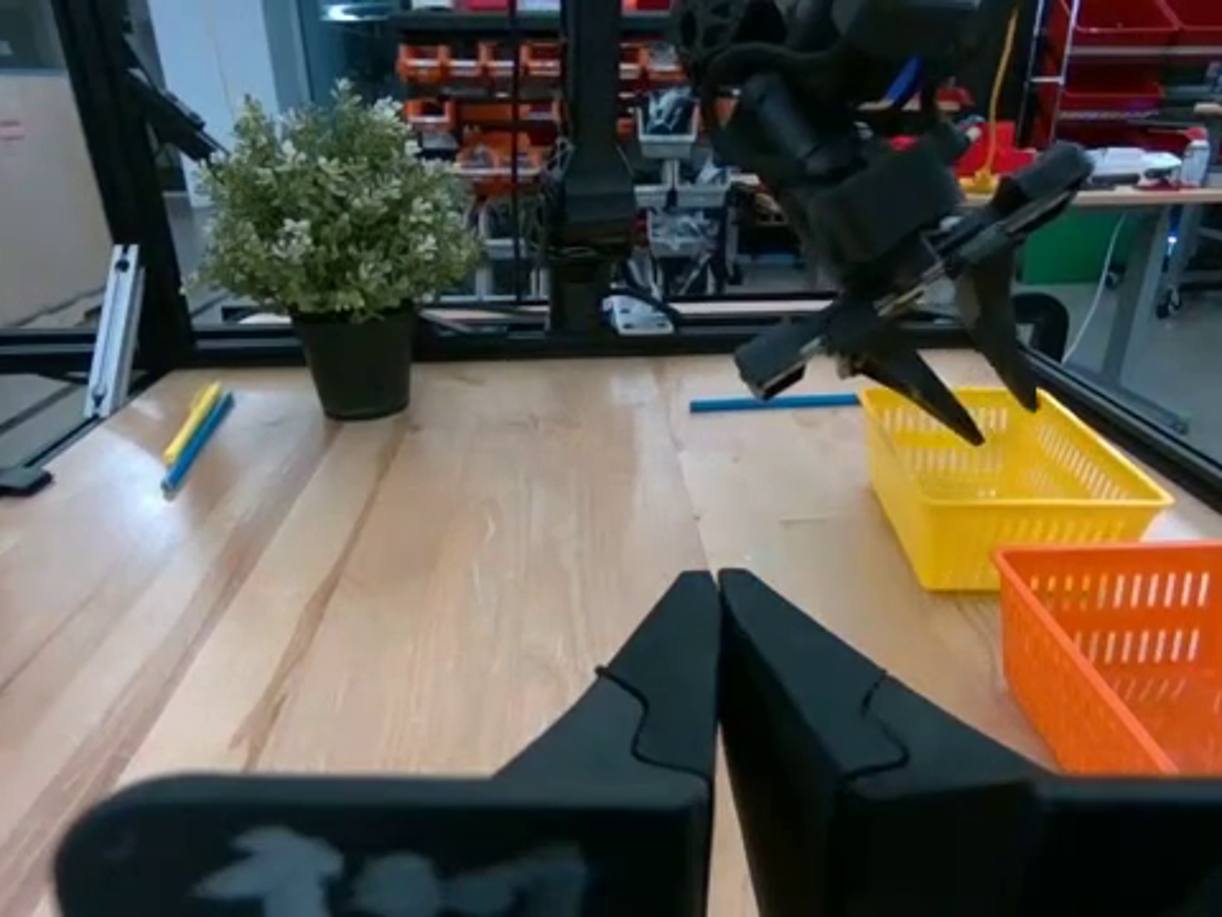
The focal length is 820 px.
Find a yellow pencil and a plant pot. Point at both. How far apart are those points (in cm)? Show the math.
Yellow pencil: at (212, 390), depth: about 64.1 cm
Plant pot: at (360, 352), depth: about 57.2 cm
Offset in the image plane: about 14.1 cm
Depth offset = 64.1 - 57.2 = 6.9 cm
Straight-line distance = sqrt(offset in the image plane^2 + depth offset^2) = sqrt(14.1^2 + 6.9^2) = 15.7 cm
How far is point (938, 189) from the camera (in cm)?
34.4
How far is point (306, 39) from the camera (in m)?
4.720
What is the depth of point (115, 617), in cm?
38.5
